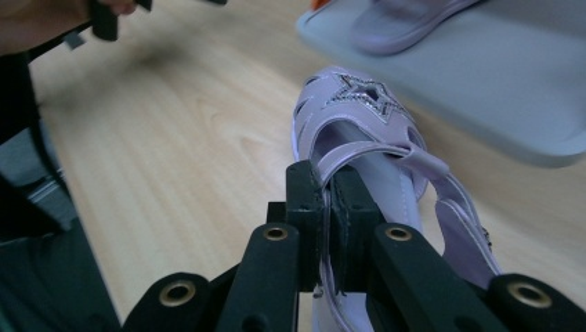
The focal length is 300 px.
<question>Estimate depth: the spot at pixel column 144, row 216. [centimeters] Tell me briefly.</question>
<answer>About 21.2 cm.</answer>
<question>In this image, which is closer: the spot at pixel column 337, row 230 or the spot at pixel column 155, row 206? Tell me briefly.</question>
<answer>The spot at pixel column 337, row 230 is nearer the lens.</answer>
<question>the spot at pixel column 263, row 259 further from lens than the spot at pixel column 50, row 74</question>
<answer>No</answer>
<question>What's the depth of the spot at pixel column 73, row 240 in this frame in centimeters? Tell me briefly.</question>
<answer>Depth: 30.4 cm.</answer>
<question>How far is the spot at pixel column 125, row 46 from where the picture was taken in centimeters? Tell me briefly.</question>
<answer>Looks like 36.5 cm.</answer>
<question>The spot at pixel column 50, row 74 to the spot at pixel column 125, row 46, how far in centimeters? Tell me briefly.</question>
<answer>Best guess: 10.0 cm.</answer>
